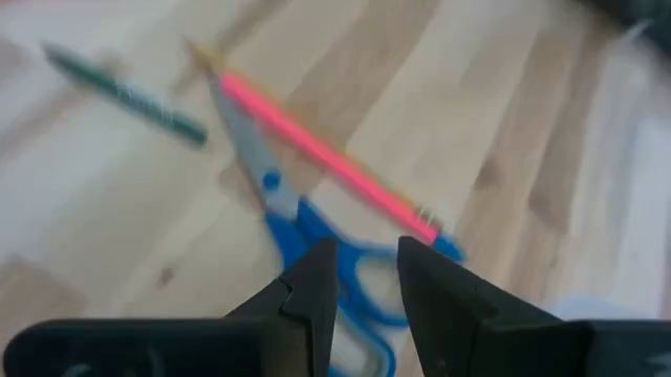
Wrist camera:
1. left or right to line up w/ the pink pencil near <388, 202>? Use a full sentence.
With the gripper as reference, the pink pencil near <388, 202> sits to the right.
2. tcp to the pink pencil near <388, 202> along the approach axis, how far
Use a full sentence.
Looking down the gripper's axis, the fingertips are behind the pink pencil near <388, 202> by 9.6 centimetres.
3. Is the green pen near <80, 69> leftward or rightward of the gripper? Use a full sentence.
The side of the gripper that the green pen near <80, 69> is on is the left.
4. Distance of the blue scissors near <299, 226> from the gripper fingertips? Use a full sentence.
The blue scissors near <299, 226> lies roughly 7.7 centimetres from the fingertips.
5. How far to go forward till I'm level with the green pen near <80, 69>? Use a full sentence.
Looking down the gripper's axis, the fingertips are behind the green pen near <80, 69> by 9.0 centimetres.
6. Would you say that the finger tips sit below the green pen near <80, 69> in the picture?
Yes.
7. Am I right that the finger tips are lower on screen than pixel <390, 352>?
No.
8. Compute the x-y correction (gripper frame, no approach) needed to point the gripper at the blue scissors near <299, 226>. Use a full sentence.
Aligning the claw with the blue scissors near <299, 226> in gripper coordinates takes 3.0 centimetres left and 2.5 centimetres down.
